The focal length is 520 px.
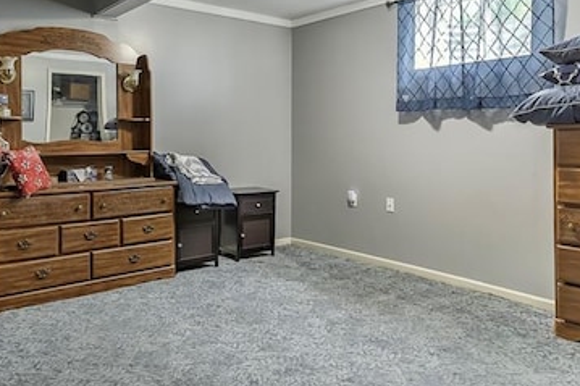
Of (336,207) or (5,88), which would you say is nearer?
(5,88)

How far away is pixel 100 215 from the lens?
356 cm

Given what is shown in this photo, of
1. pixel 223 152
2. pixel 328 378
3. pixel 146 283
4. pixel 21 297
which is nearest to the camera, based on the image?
pixel 328 378

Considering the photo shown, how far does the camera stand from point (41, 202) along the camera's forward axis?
3267mm

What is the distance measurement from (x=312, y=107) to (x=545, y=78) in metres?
2.38

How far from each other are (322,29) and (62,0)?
237 cm

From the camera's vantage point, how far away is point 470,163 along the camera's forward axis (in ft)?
12.7

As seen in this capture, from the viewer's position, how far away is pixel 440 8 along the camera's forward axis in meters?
3.90

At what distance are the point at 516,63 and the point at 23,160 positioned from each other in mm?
3295

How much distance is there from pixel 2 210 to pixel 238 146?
90.5 inches

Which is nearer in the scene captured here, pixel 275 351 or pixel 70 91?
pixel 275 351

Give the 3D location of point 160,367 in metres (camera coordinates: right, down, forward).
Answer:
(-0.61, 0.81, 2.47)

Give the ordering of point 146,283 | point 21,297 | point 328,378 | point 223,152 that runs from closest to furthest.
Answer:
point 328,378 → point 21,297 → point 146,283 → point 223,152

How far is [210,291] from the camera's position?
367cm

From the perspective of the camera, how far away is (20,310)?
3168 mm

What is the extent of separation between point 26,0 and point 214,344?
282cm

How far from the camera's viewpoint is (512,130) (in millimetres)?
3609

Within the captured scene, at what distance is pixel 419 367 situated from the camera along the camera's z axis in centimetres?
257

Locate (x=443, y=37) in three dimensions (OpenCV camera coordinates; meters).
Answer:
(1.15, -1.18, 3.92)

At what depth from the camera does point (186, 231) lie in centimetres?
416

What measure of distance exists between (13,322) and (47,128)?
1.41 meters

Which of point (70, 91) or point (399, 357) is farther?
point (70, 91)

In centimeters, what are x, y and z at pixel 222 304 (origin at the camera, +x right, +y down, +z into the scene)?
(-45, 71, 340)
